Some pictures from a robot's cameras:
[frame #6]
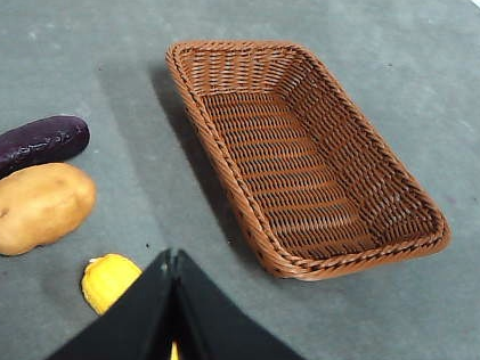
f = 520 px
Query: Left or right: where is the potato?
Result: left
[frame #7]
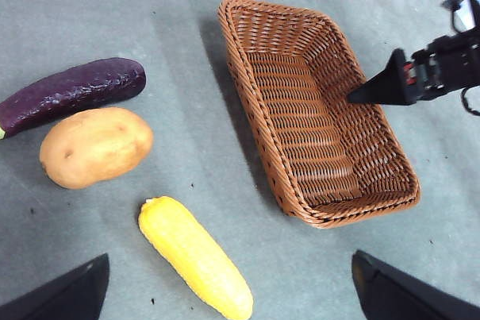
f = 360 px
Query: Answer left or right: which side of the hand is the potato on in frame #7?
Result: left
